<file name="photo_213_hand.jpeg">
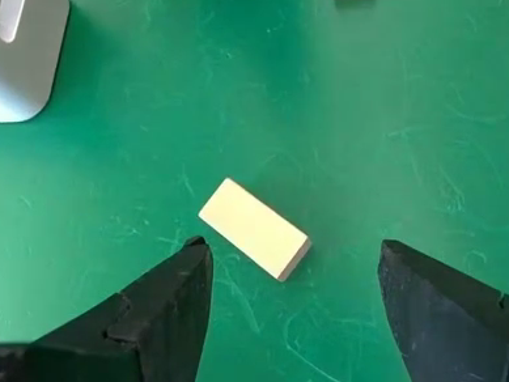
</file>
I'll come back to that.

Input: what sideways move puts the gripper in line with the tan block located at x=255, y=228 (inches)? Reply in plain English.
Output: Relative to the jaws, the side-to-side position of the tan block located at x=255, y=228 is 0.5 inches to the left.
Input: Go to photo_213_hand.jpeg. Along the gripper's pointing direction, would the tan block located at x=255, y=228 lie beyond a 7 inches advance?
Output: No
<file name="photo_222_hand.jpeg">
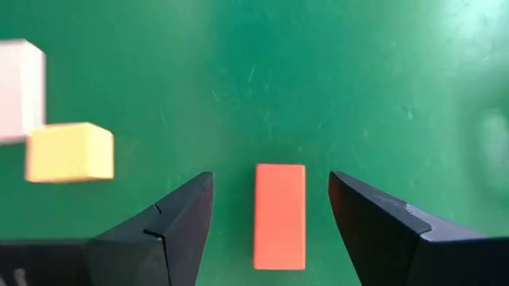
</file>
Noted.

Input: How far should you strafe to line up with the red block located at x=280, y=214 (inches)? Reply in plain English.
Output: The horizontal offset in the image from the tool tip to the red block located at x=280, y=214 is 0.2 inches to the right.
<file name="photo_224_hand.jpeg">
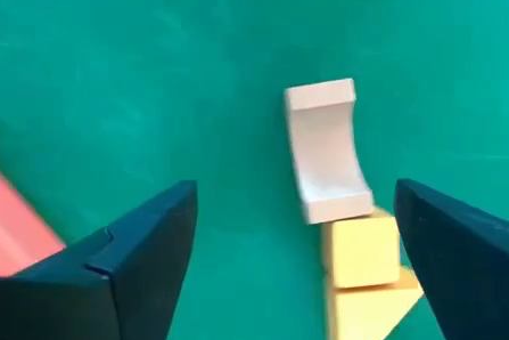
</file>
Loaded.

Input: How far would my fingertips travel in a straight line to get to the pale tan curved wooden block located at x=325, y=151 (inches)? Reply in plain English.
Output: Right now, the pale tan curved wooden block located at x=325, y=151 is 2.8 inches from the gripper tips.
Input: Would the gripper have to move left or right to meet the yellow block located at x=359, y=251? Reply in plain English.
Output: For alignment with the yellow block located at x=359, y=251, the direction of travel is right.
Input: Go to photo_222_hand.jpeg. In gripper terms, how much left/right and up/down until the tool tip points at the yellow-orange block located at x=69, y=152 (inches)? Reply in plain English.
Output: The end effector points straight at the yellow-orange block located at x=69, y=152 after shifting 4.3 inches to the left and 0.1 inches up.
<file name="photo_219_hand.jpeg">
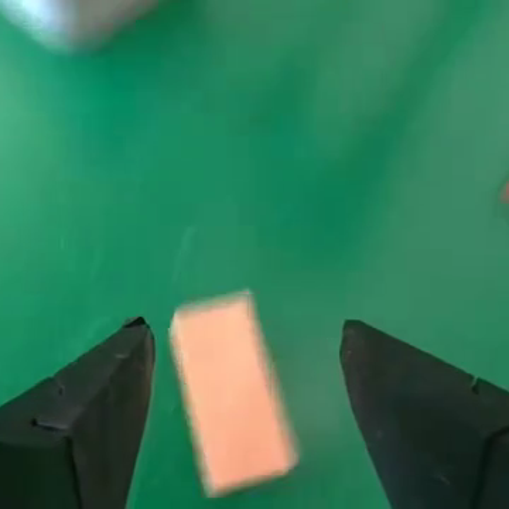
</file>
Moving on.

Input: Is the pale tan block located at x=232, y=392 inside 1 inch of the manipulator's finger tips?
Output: No
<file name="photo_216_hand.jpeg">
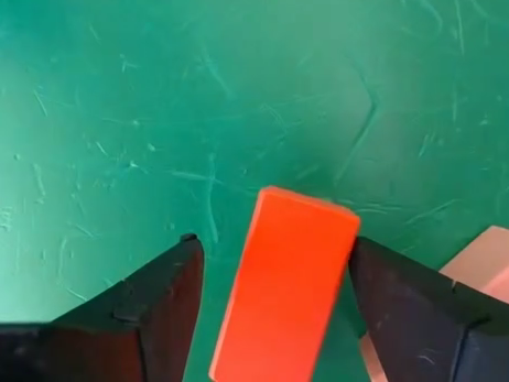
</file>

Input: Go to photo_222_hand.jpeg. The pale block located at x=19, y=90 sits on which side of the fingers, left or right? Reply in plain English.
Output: Compared with the jaws, the pale block located at x=19, y=90 is off to the left.
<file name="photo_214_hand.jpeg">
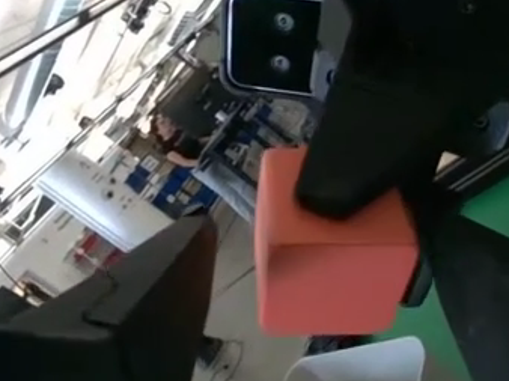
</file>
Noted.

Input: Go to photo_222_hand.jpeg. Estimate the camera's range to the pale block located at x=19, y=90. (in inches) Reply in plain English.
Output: The camera is separated from the pale block located at x=19, y=90 by 6.1 inches.
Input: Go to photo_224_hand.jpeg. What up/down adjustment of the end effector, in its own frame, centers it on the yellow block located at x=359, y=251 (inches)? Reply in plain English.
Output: To line the gripper up with the yellow block located at x=359, y=251 in its own frame, it must move 1.9 inches down.
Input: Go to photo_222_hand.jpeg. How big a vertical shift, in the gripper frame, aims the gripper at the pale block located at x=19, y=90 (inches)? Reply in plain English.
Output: To bring the jaws onto the pale block located at x=19, y=90 vertically in the wrist view, the gripper should travel 1.2 inches up.
